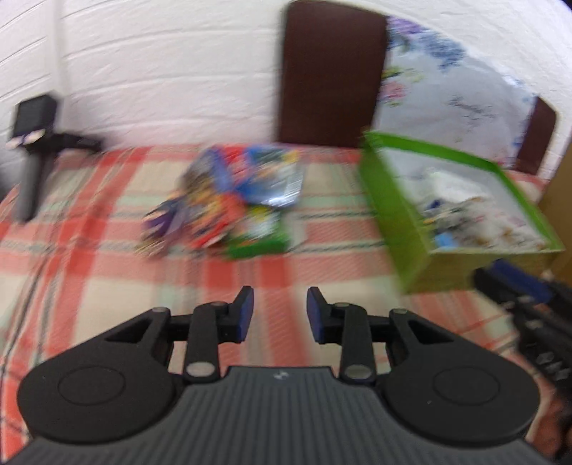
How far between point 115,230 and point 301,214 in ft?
0.69

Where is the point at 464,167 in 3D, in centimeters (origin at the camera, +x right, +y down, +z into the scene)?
(30.6, -10.5, 35.3)

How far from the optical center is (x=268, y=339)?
0.637ft

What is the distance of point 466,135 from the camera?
17.14 inches

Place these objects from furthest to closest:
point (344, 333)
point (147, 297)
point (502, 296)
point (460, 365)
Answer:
point (147, 297) → point (502, 296) → point (344, 333) → point (460, 365)

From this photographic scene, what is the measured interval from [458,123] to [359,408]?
0.57m

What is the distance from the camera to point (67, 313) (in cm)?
17.7

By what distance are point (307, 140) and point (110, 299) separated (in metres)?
0.37

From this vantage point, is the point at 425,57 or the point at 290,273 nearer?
the point at 290,273

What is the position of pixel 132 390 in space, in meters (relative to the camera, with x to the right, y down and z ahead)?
(-0.035, 0.038, 0.049)

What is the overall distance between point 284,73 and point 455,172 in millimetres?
312

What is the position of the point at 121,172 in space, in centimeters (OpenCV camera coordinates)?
(-22.5, -8.4, 32.9)

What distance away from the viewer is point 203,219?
240 millimetres

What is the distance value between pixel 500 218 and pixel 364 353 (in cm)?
29.4

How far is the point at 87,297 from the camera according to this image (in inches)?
7.58

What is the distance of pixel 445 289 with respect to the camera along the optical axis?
0.752ft

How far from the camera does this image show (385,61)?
0.33 m

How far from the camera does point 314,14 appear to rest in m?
0.29

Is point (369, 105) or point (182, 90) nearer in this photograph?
point (182, 90)

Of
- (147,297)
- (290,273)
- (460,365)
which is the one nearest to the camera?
(460,365)

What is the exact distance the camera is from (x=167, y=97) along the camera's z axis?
0.36m

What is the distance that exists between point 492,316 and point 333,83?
38.8cm

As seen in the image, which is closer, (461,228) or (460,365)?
(460,365)
